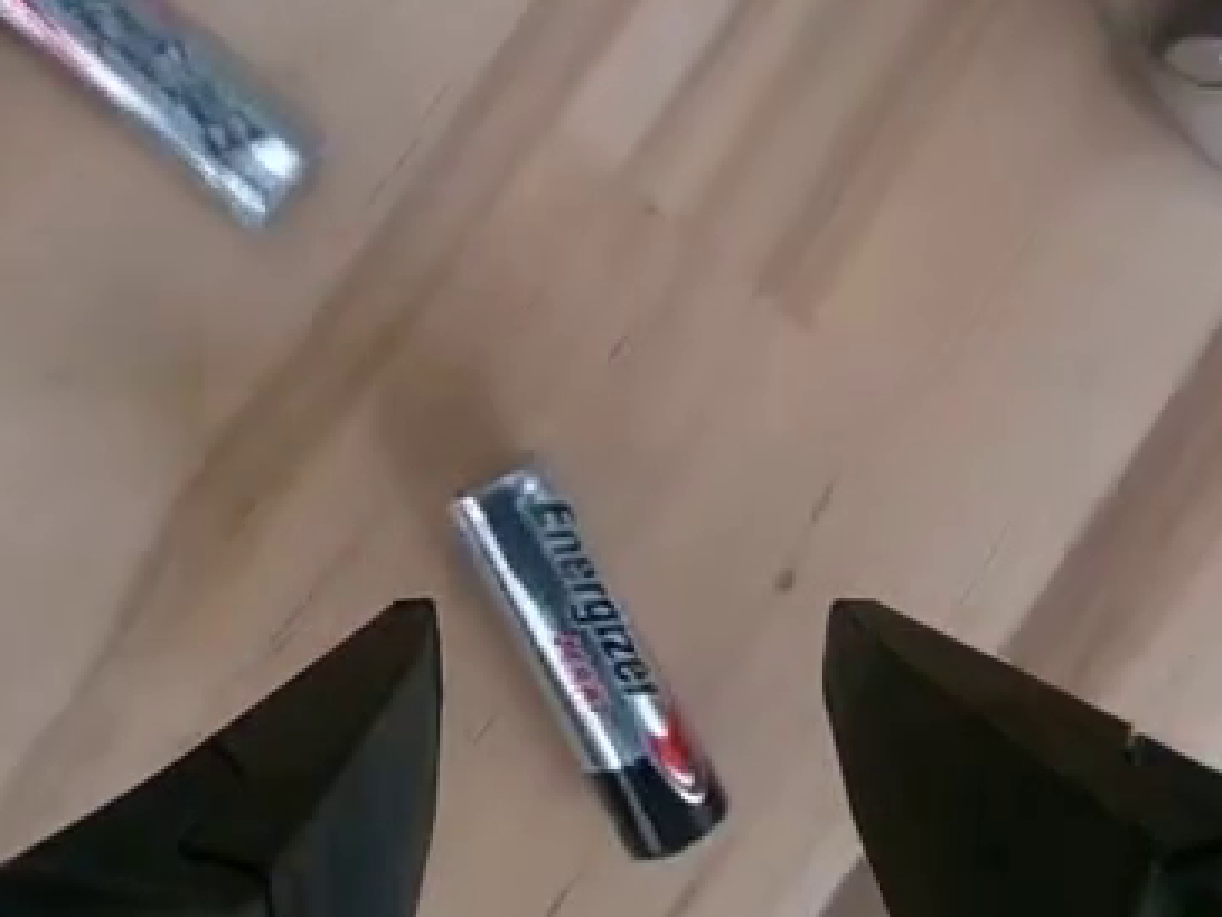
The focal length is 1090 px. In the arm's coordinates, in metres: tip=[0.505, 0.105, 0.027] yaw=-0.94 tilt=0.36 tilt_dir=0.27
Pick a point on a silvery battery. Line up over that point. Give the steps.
Silvery battery: at (595, 663)
Going straight down, the gripper lands at: (610, 607)
Error right in the image ≈ -0.002 m
Error up in the image ≈ -0.007 m
Image right, in the arm's axes = (cos(yaw), sin(yaw)) = (cos(-0.94), sin(-0.94)) = (0.590, -0.808)
Image up, in the arm's axes = (-sin(yaw), cos(yaw)) = (0.808, 0.590)
Move = error right · image right + error up · image up = -0.002 · (0.590, -0.808) + (-0.007) · (0.808, 0.590) = (-0.007, -0.003) m
Goal = tip + move = (0.505, 0.105) + (-0.007, -0.003) = (0.498, 0.102) m
Distance to move = √((-0.007)² + (-0.003)²) = 0.008 m
Lined up to begin with (within 0.02 m)? 0.008 < 0.02, so yes
